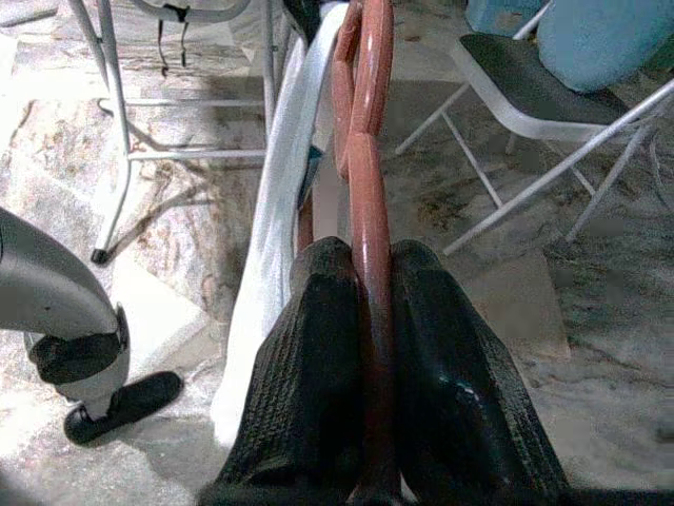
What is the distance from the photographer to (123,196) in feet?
3.096

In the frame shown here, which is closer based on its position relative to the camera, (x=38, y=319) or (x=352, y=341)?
(x=352, y=341)

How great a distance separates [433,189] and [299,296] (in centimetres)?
118.5

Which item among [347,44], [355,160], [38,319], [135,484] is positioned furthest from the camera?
[135,484]

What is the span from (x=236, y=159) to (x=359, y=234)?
1.152 metres

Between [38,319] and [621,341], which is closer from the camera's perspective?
[38,319]

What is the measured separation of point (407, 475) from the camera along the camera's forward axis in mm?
64

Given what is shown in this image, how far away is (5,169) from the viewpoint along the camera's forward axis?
1.033 meters

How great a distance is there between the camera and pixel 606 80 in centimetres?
86.5

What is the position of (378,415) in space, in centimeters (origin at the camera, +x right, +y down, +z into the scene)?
(0.6, 2.6, 6.6)

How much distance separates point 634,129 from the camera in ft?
2.853

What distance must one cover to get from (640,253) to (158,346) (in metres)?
1.269

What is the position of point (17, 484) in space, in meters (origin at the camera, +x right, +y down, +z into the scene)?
(-0.497, 0.363, 0.657)

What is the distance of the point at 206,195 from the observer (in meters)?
1.073

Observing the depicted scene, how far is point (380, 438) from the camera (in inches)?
2.59

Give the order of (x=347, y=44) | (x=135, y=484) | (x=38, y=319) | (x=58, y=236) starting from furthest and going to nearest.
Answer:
1. (x=58, y=236)
2. (x=135, y=484)
3. (x=38, y=319)
4. (x=347, y=44)

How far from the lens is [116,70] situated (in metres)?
0.866

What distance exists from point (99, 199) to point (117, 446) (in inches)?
22.93

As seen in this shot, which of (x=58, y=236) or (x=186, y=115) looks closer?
(x=58, y=236)

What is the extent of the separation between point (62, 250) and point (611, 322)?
111.9 cm

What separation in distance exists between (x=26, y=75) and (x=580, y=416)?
1709 mm

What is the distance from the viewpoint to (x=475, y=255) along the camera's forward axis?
1082 millimetres

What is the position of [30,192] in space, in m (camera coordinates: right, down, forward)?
(-0.734, -0.134, 1.002)
